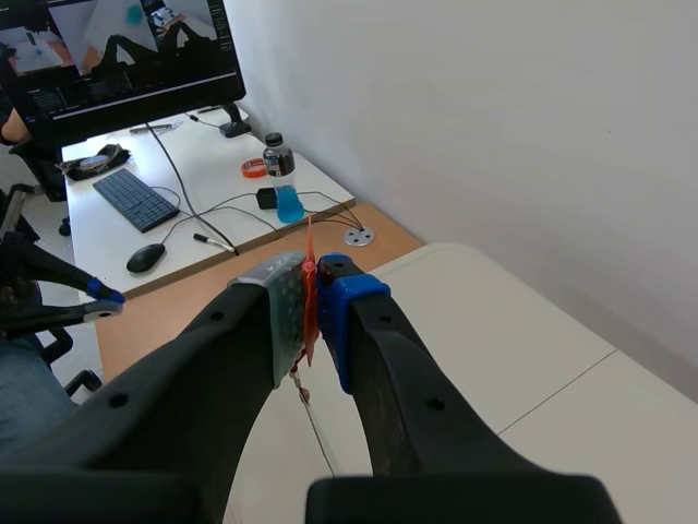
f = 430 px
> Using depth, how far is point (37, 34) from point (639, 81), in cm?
130.9
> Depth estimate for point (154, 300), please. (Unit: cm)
92.3
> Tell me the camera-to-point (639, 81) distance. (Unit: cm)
45.8
